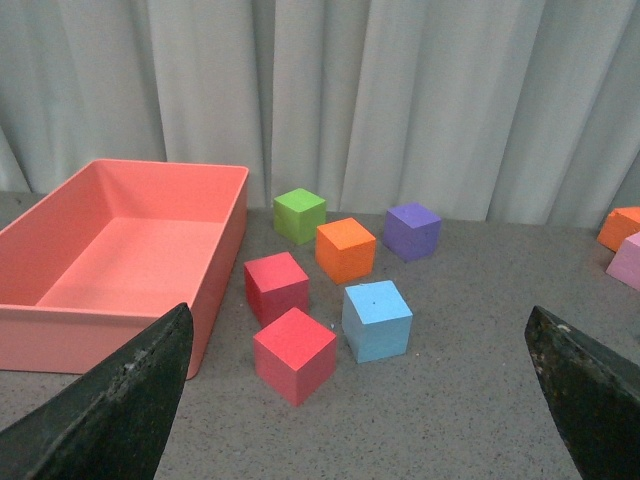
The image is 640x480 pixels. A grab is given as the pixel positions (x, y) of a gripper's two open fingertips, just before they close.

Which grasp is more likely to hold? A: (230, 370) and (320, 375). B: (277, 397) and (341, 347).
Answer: B

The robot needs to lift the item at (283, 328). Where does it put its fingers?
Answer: [[263, 382], [340, 349]]

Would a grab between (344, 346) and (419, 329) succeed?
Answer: Yes

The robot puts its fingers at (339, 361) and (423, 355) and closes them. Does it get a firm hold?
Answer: No

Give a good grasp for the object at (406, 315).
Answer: [[335, 322], [413, 323]]

